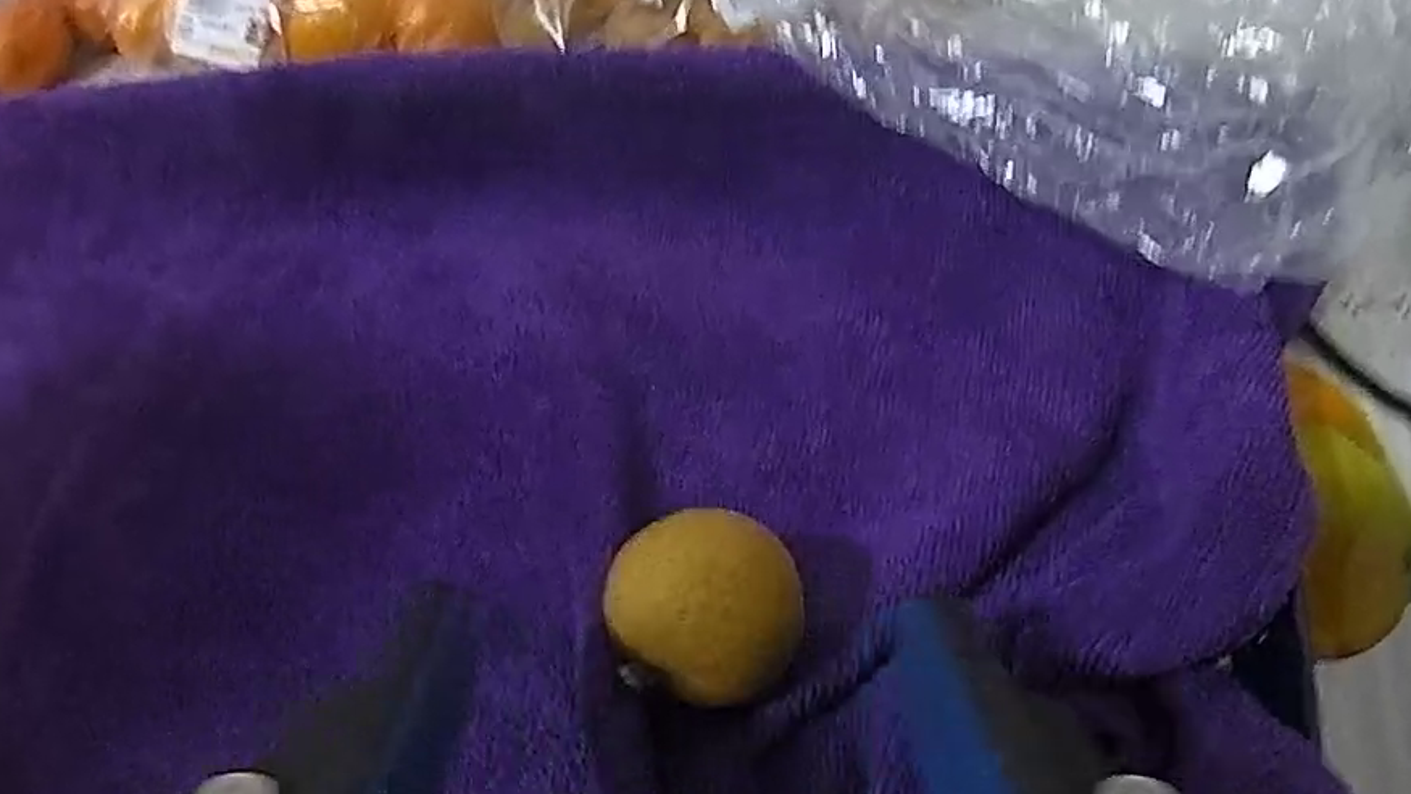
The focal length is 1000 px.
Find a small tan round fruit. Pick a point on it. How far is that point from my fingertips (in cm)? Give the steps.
Where the fingertips would meet: pixel (693, 629), depth: about 12.9 cm
Small tan round fruit: pixel (707, 583), depth: about 12.7 cm
Forward = object depth - fingertip depth = 12.7 - 12.9 = -0.2 cm
Right of the fingertips: about 0.2 cm
Down from the fingertips: about -0.7 cm
Total distance = sqrt(forward^2 + right^2 + down^2) = sqrt((-0.2)^2 + 0.2^2 + (-0.7)^2) = 0.8 cm
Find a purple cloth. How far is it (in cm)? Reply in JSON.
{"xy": [276, 351], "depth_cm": 20.2}
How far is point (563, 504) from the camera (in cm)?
16.5
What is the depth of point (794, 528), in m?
0.155
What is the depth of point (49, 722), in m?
0.144
